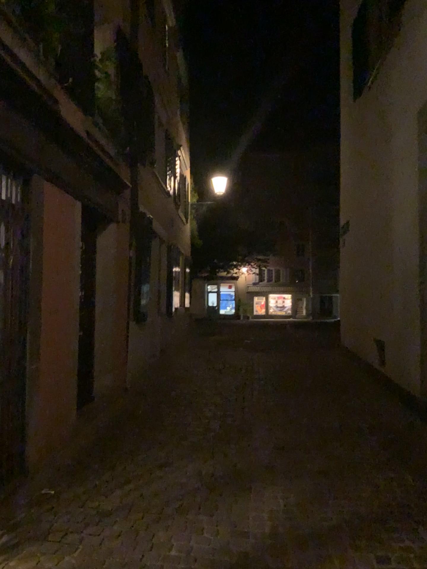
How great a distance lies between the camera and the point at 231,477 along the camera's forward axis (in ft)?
11.0

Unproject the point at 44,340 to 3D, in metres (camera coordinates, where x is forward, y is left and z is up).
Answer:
(3.56, 1.26, -0.46)

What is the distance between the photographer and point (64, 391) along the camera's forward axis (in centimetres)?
388

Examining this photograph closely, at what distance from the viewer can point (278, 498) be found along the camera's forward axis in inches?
120

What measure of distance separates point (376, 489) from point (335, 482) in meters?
0.26

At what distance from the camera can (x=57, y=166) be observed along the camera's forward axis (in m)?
3.72

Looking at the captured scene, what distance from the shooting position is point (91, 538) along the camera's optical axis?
256cm

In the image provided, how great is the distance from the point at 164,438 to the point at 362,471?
166 cm

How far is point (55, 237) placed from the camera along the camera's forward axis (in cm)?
368

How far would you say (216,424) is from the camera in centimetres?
457

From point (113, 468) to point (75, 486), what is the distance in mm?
369

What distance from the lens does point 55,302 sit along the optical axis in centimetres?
369

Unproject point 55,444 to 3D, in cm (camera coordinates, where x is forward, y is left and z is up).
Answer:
(370, 122, -129)

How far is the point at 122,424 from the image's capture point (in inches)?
176

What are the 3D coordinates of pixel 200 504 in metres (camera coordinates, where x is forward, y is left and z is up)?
(2.96, 0.08, -1.41)
